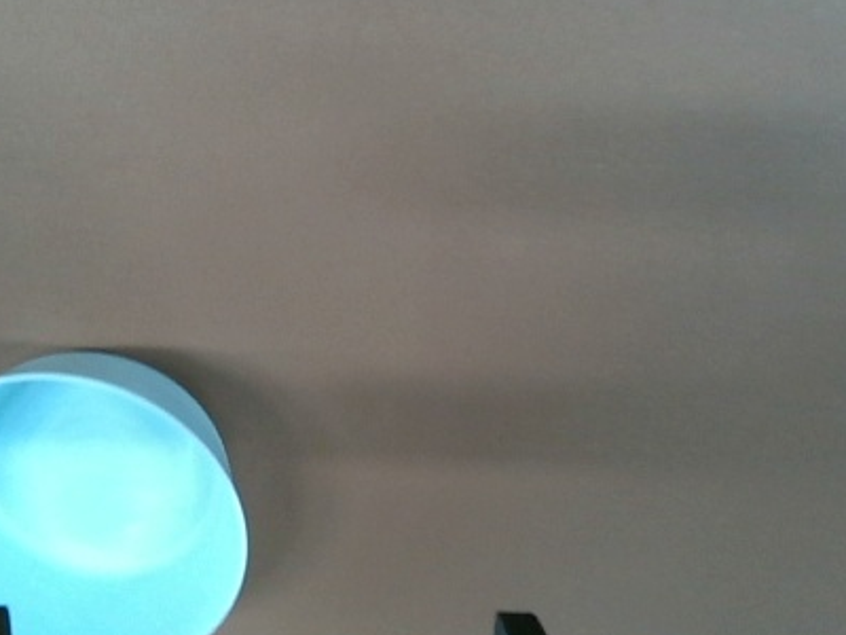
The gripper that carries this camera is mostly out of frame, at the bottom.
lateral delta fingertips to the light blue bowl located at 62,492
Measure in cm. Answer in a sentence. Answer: With respect to the gripper tips, the lateral displacement of the light blue bowl located at 62,492 is 8.3cm left.
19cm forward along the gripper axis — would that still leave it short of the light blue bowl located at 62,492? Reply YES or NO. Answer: NO
